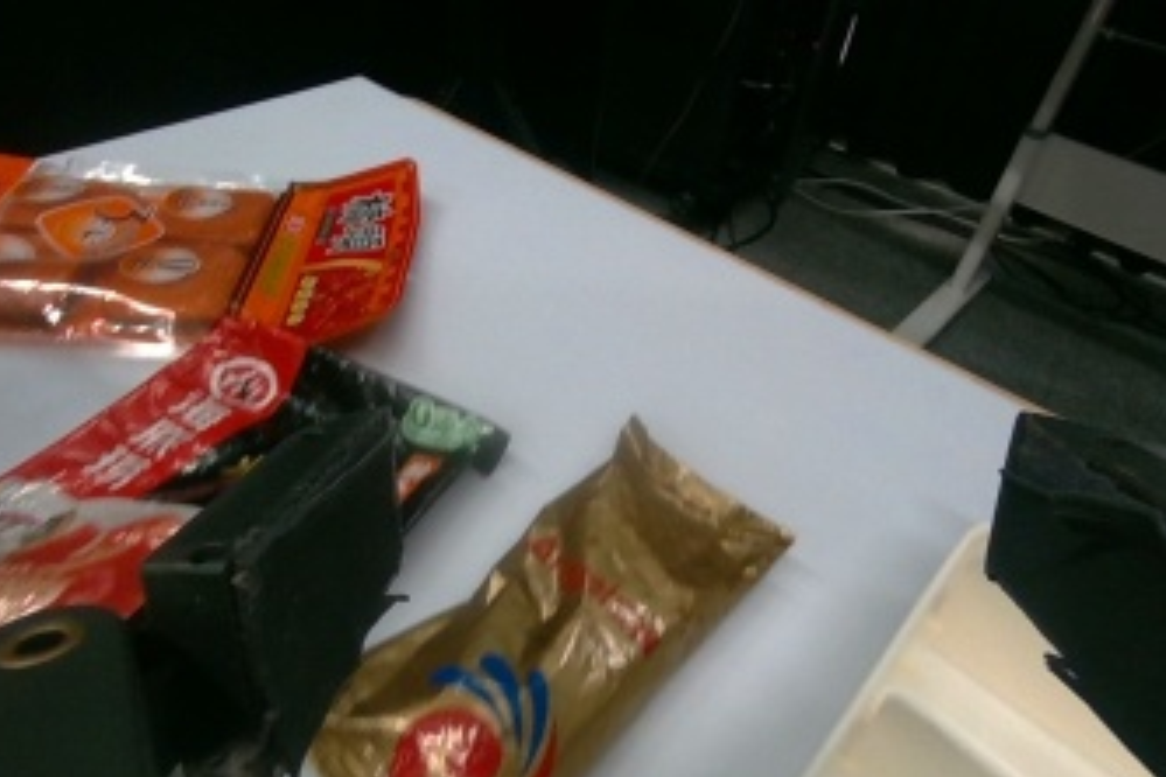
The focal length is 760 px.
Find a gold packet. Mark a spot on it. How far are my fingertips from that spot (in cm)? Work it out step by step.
Where the fingertips would meet: at (677, 463), depth ≈ 11.2 cm
Gold packet: at (481, 708), depth ≈ 23.9 cm
Forward = object depth - fingertip depth = 23.9 - 11.2 = 12.7 cm
Right of the fingertips ≈ -5.2 cm
Down from the fingertips ≈ 8.5 cm
Total distance = sqrt(forward^2 + right^2 + down^2) = sqrt(12.7^2 + (-5.2)^2 + 8.5^2) = 16.1 cm
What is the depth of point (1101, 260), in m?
1.91
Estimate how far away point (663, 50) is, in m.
1.48
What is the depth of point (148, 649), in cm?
6.3
